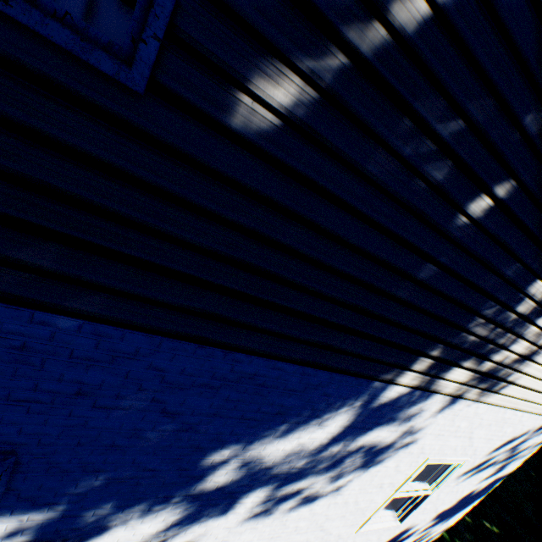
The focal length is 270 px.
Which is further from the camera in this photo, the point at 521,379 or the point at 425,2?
the point at 521,379

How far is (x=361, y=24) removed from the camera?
1052 millimetres

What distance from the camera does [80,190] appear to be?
102 centimetres

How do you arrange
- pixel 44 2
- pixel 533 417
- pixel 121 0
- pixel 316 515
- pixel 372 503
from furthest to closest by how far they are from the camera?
1. pixel 121 0
2. pixel 533 417
3. pixel 372 503
4. pixel 316 515
5. pixel 44 2

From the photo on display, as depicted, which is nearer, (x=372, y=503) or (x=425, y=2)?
(x=425, y=2)

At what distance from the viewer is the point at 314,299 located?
63.4 inches

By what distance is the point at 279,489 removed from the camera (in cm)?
253

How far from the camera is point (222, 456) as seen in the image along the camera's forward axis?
2.03 metres

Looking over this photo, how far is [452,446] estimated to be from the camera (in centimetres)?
340

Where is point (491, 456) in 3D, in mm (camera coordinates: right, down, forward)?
(3310, 2777, 4066)

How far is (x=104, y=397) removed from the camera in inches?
57.9

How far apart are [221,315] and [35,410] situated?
1044 millimetres

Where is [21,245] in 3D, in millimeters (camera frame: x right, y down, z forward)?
(-954, -99, 1037)

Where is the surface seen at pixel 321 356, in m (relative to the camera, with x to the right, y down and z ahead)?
(0.35, 0.58, 1.86)

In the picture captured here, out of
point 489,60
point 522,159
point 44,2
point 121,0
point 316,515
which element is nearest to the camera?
point 44,2

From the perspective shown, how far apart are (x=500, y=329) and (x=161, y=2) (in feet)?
10.4

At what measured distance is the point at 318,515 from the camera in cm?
309

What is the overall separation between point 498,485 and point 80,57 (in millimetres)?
13013

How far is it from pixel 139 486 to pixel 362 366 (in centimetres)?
181

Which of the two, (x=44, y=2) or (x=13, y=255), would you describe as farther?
(x=13, y=255)

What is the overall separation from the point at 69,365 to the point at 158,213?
89 centimetres

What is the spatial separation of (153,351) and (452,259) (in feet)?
6.39

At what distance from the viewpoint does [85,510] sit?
72.3 inches
